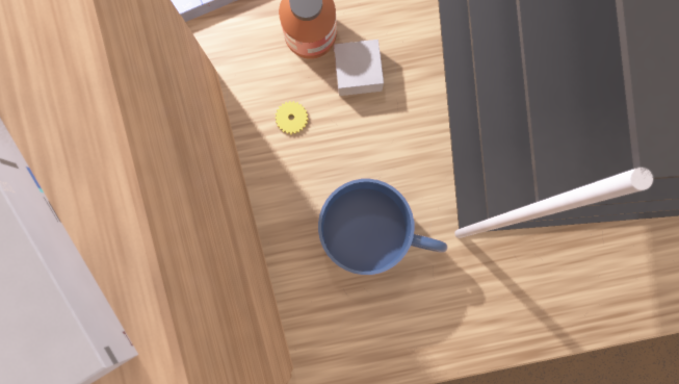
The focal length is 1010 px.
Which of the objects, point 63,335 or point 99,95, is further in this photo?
point 99,95

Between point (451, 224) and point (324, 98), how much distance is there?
18.1 cm

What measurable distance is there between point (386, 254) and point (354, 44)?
0.692 feet

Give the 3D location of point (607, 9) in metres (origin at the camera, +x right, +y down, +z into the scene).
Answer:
(0.162, -0.110, 0.606)

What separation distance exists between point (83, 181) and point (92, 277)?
0.040 m

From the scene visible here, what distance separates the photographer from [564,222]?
39.68 inches

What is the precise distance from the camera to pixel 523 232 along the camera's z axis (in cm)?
101.6

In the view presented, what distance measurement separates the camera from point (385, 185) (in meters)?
0.935

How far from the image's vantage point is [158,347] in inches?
16.46

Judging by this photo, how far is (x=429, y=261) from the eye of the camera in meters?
1.015

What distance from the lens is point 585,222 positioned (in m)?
1.008

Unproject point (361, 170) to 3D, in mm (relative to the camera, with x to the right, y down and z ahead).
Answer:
(22, -22, 1022)

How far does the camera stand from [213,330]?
0.528m

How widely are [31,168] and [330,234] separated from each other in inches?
23.77

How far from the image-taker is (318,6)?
2.982 feet
